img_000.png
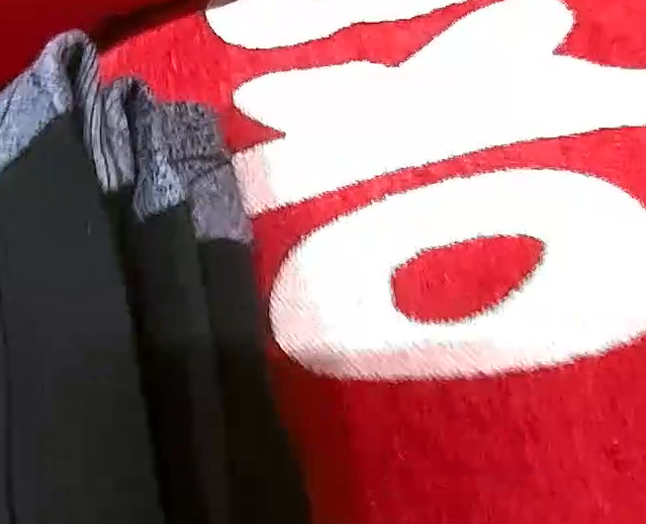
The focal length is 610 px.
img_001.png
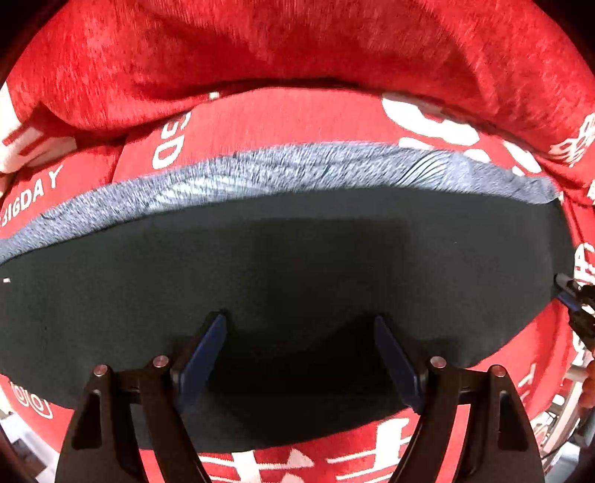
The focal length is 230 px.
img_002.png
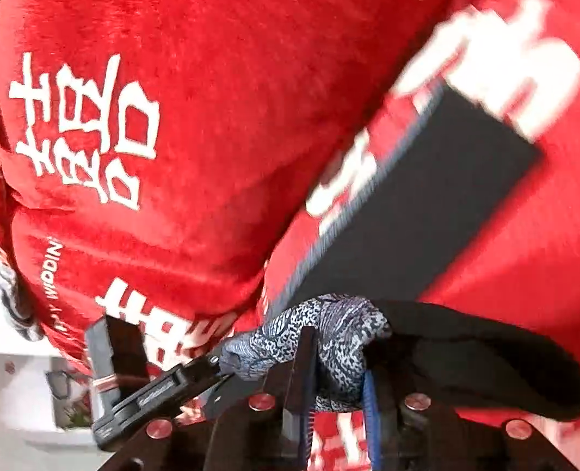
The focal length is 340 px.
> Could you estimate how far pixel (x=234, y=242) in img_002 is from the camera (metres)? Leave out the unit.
0.491
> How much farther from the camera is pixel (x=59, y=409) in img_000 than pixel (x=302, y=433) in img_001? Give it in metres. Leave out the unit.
0.036
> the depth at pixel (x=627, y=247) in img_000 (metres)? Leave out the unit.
0.154
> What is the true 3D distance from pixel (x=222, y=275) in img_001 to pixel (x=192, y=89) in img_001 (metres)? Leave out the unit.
0.135
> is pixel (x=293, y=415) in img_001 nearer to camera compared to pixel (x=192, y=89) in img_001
yes
